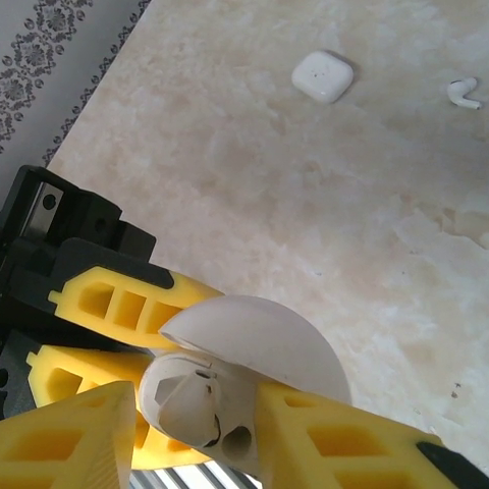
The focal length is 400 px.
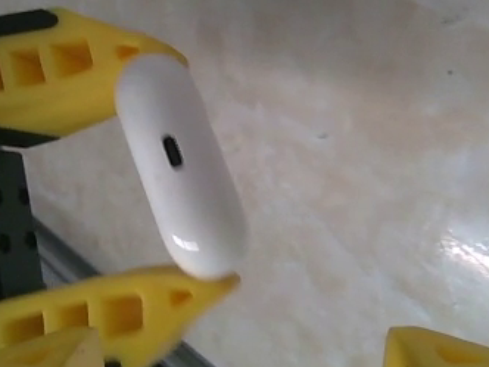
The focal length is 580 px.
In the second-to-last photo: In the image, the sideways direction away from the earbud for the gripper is left.
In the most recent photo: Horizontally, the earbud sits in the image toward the left.
